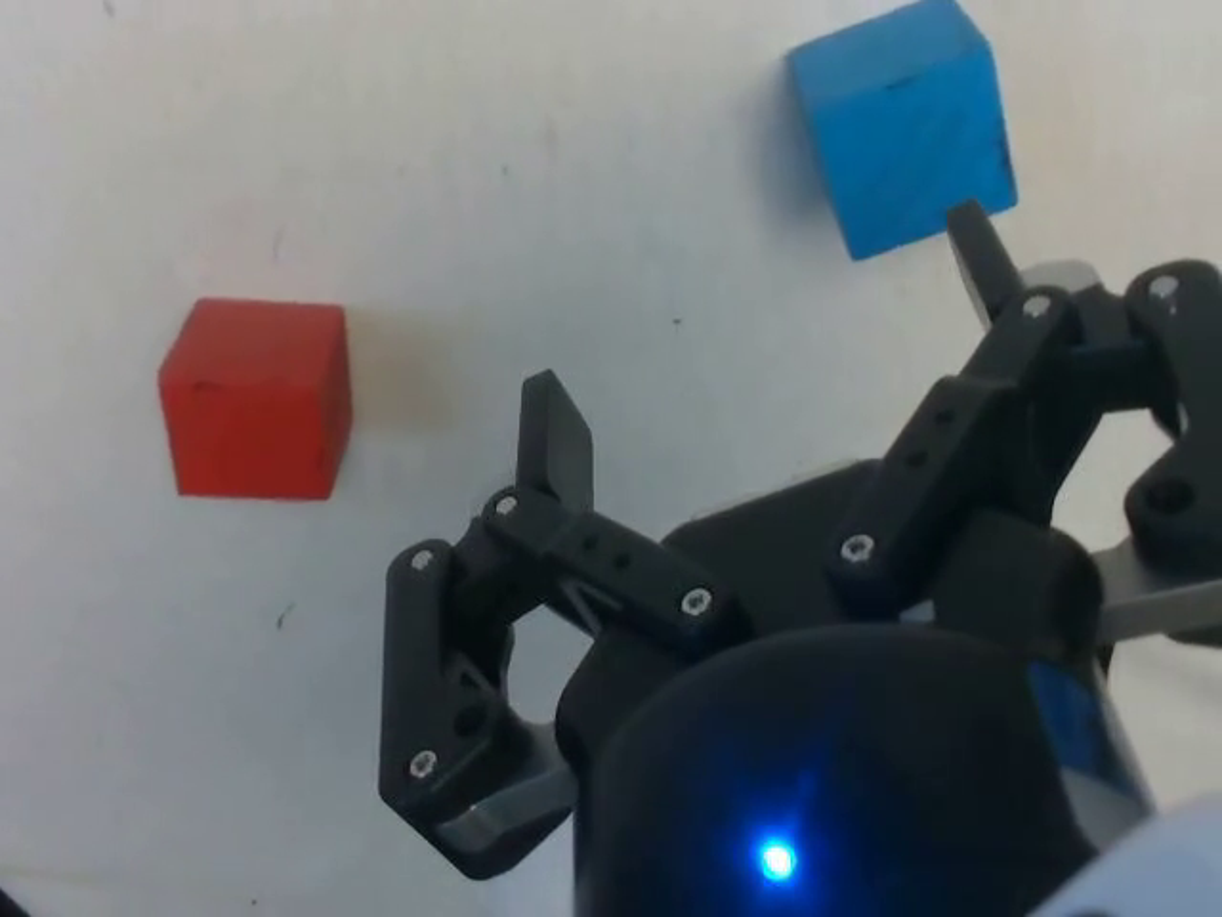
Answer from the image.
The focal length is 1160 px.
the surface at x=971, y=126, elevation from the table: 2 inches.
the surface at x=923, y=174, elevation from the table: 2 inches.
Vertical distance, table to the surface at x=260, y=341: 1 inch.
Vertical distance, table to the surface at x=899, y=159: 2 inches.
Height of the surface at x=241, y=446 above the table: 2 inches.
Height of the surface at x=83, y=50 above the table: 0 inches.
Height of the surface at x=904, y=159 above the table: 2 inches.
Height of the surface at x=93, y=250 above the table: 0 inches.
